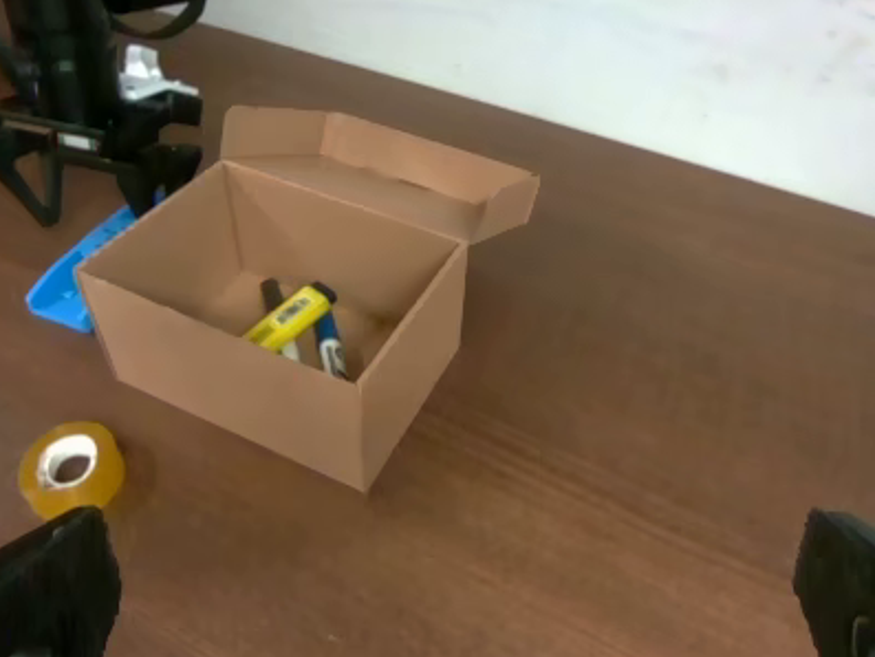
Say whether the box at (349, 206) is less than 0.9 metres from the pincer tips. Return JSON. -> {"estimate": true}
